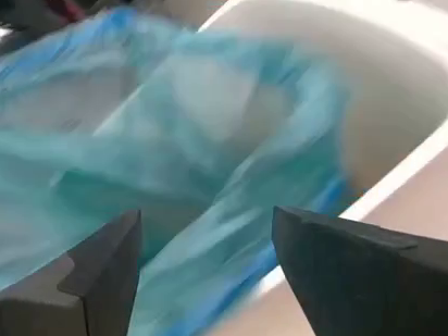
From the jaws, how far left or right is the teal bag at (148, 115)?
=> 30 mm left, roughly.
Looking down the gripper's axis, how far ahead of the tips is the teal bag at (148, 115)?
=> Approximately 168 mm.
